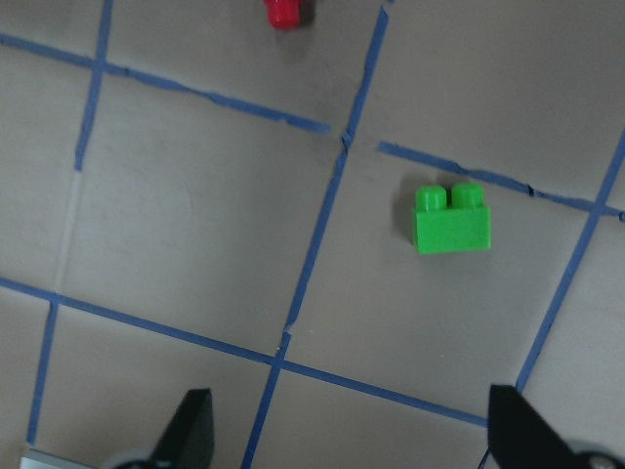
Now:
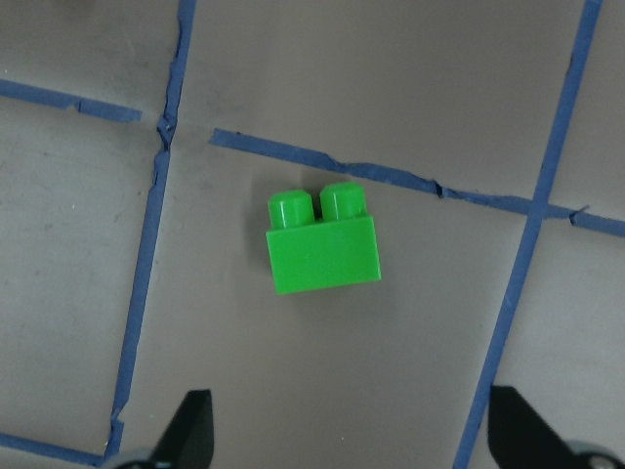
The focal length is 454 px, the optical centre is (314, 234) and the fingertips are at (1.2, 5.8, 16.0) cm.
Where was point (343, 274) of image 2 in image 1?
[465, 243]
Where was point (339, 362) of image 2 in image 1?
[447, 302]
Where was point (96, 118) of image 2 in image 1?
[299, 129]
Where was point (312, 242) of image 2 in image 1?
[447, 221]
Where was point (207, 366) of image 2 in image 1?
[354, 299]
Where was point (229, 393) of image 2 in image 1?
[367, 319]
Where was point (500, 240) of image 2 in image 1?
[569, 228]
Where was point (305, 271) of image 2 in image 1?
[440, 239]
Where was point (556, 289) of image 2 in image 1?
[603, 264]
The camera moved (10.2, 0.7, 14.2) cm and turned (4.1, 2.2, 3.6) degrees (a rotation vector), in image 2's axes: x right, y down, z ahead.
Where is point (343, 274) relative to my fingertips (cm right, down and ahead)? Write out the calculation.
Match in image 1: (465, 243)
Lens distortion: small
With the camera's turn undone = (465, 243) rotated by (-4.1, -2.2, -3.6) degrees = (448, 266)
Shift in x = 448 − 343 = 105 px
Pixels from centre = 448 − 314 = 134 px
Depth = (focal length × move right − pixels from centre × move ahead) / shift = (454 × 10.2 − 134 × 14.2) / 105 = (4630.8 − 1902.8) / 105 = 2728 / 105 = 26.0 cm
Right of the camera = (x − centre x) × depth / focal length = (343 − 314) × 26.0 / 454 = 1.7 cm
Down from the camera = (y − centre y) × depth / focal length = (274 − 234) × 26.0 / 454 = 2.3 cm
Offset = (right, down, depth) − fingertips = (1.7, 2.3, 26.0) − (1.2, 5.8, 16.0) = (0.5, -3.5, 10.0) cm
Between the fingers? no
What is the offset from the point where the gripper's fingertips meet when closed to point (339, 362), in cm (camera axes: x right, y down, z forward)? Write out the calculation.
Match in image 1: (447, 302)
Lens distortion: small
With the camera's turn undone = (447, 302) rotated by (-4.1, -2.2, -3.6) degrees = (435, 327)
Shift in x = 435 − 339 = 96 px
Pixels from centre = 435 − 314 = 121 px
Depth = (focal length × move right − pixels from centre × move ahead) / shift = (454 × 10.2 − 121 × 14.2) / 96 = (4630.8 − 1718.2) / 96 = 2912.6 / 96 = 30.3 cm
Right of the camera = (x − centre x) × depth / focal length = (339 − 314) × 30.3 / 454 = 1.7 cm
Down from the camera = (y − centre y) × depth / focal length = (362 − 234) × 30.3 / 454 = 8.5 cm
Offset = (right, down, depth) − fingertips = (1.7, 8.5, 30.3) − (1.2, 5.8, 16.0) = (0.5, 2.7, 14.3) cm
Between the fingers? no
